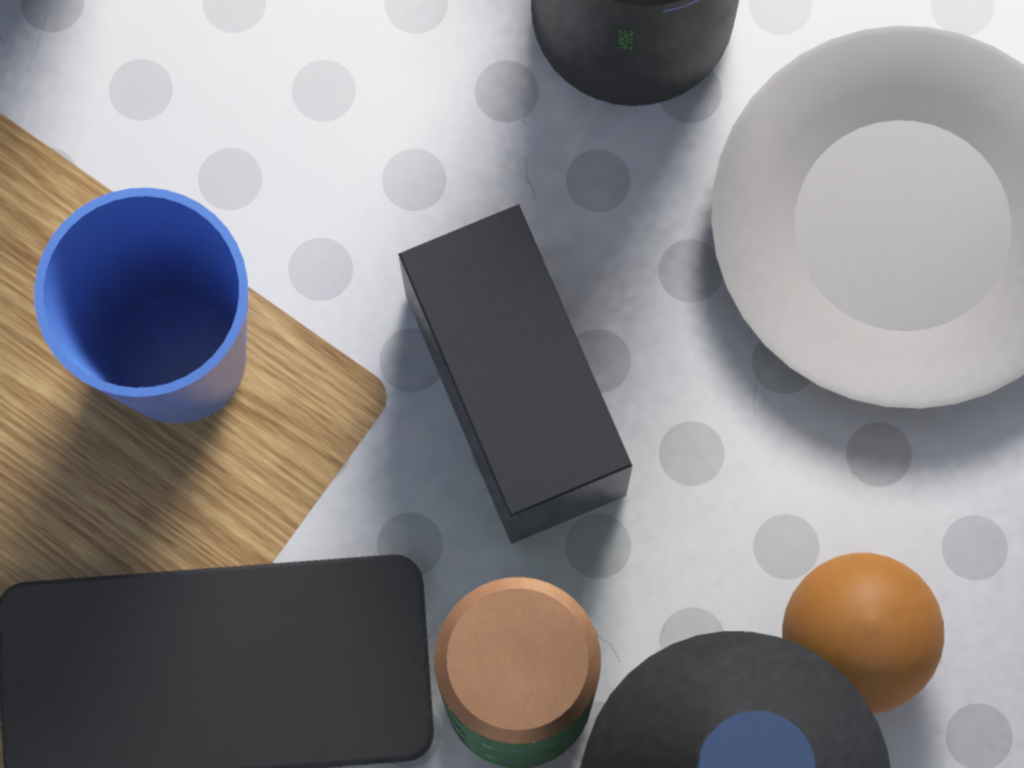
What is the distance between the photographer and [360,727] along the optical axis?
109.7 cm

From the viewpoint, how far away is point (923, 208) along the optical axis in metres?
1.14

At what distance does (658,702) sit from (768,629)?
265 mm

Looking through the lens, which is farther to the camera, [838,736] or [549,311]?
[549,311]

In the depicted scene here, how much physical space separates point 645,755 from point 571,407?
23.3 cm

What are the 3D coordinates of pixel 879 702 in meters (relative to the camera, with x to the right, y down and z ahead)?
(0.127, 0.110, 1.066)

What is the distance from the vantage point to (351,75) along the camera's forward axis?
1.15 m

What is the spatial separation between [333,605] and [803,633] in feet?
0.56

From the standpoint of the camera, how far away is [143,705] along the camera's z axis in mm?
1099

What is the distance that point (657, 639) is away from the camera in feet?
3.65

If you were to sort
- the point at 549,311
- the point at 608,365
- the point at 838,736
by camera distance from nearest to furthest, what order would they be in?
the point at 838,736 < the point at 549,311 < the point at 608,365

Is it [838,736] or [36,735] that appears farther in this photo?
[36,735]

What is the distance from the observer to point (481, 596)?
38.58 inches

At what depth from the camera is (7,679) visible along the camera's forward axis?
1.10m

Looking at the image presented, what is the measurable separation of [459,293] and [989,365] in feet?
0.65

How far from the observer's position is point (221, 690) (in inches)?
43.30

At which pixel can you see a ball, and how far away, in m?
(869, 625), 1.054 m

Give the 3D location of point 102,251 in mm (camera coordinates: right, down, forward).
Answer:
(-141, -46, 1061)

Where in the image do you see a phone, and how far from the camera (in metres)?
[218,667], 1.101 metres
